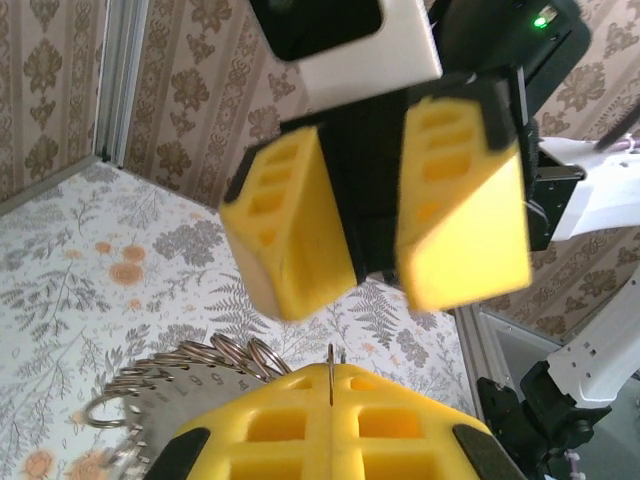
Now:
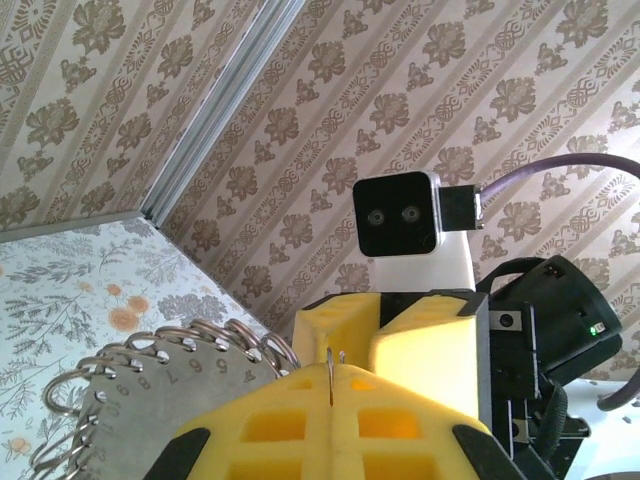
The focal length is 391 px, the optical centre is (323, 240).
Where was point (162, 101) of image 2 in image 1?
[57, 17]
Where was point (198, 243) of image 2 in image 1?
[169, 170]
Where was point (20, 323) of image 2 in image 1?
[25, 311]
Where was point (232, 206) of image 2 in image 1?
[189, 120]
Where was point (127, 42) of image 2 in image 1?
out of view
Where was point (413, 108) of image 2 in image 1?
out of view
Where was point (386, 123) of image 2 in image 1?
out of view
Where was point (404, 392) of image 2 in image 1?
on the gripper
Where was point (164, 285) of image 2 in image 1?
[152, 225]
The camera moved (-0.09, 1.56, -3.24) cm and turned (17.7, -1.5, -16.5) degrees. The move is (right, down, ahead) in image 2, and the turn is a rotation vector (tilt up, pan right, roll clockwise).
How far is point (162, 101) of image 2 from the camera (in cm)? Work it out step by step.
Same point in image 1: (57, 17)
Lens distortion: small
Without the rotation = (57, 17) rotated by (-17.7, 1.5, 16.5) degrees = (153, 105)
Disparity in x = 153 - 162 = -9 px, too small to triangulate
Depth ~ 61.2 cm
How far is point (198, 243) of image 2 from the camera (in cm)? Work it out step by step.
Same point in image 1: (169, 170)
Lens distortion: small
Without the rotation = (169, 170) rotated by (-17.7, 1.5, 16.5) degrees = (192, 252)
Disparity in y = 252 - 243 = 9 px, too small to triangulate
Depth ~ 80.4 cm
